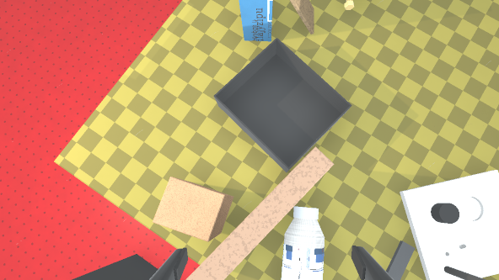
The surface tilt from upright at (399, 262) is 90°.
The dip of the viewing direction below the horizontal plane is 77°.
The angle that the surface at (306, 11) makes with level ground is 62°.
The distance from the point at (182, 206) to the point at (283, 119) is 17.9 centimetres.
